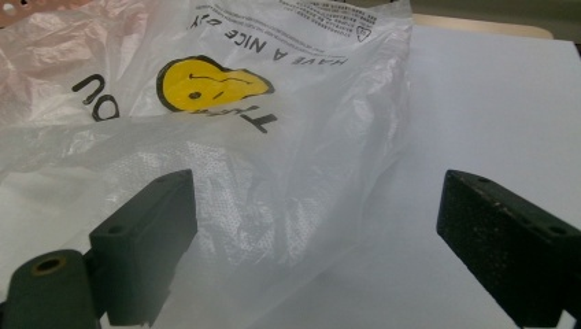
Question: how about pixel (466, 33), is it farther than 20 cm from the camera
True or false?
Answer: true

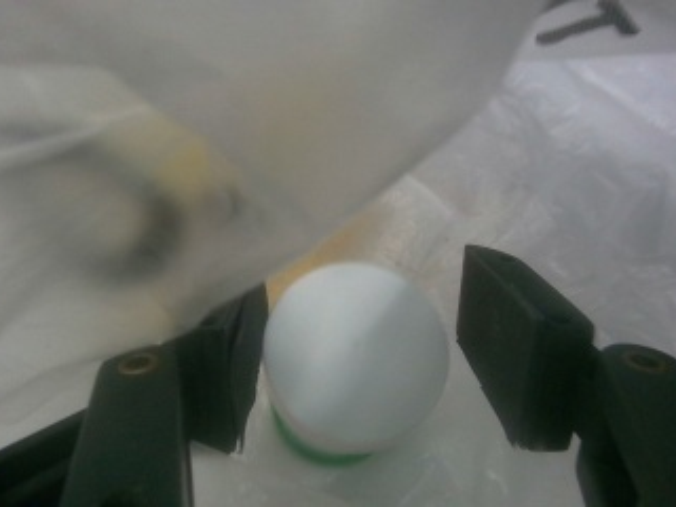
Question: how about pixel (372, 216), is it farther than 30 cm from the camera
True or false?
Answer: false

